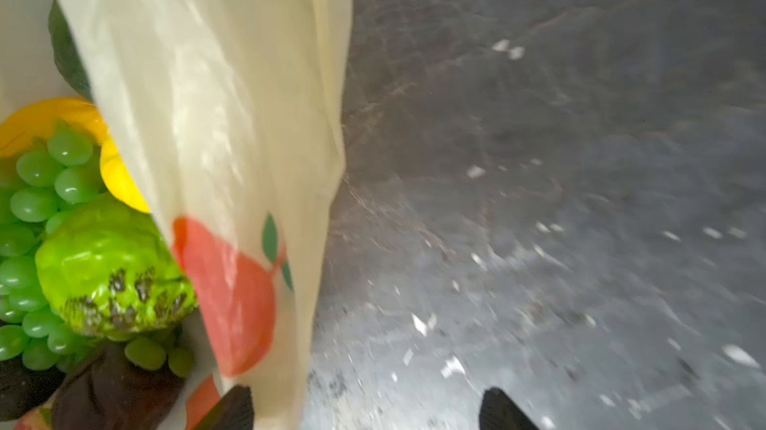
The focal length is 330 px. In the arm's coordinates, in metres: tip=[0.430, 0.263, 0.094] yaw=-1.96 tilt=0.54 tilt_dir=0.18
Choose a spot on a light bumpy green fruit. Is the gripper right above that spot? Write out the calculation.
Light bumpy green fruit: at (113, 281)
Going straight down, the gripper lands at: (410, 316)
Offset right in the image ≈ -0.119 m
Offset up in the image ≈ 0.021 m
Image right, in the arm's axes = (cos(yaw), sin(yaw)) = (cos(-1.96), sin(-1.96)) = (-0.379, -0.925)
Image up, in the arm's axes = (-sin(yaw), cos(yaw)) = (0.925, -0.379)
Move = offset right × image right + offset up × image up = -0.119 × (-0.379, -0.925) + 0.021 × (0.925, -0.379) = (0.065, 0.102) m
Target = tip + move = (0.430, 0.263) + (0.065, 0.102) = (0.495, 0.365) m
Distance to move = √(0.065² + 0.102²) = 0.121 m
Lined up (within 0.02 m)? 0.121 ≥ 0.02, so no
